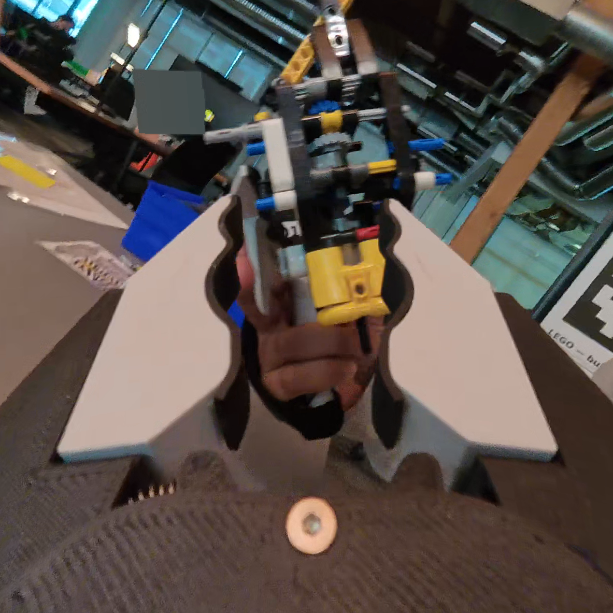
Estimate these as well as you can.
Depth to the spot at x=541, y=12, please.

About 213.3 centimeters.

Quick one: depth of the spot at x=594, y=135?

About 275.9 centimeters.

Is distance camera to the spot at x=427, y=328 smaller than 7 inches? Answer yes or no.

Yes.

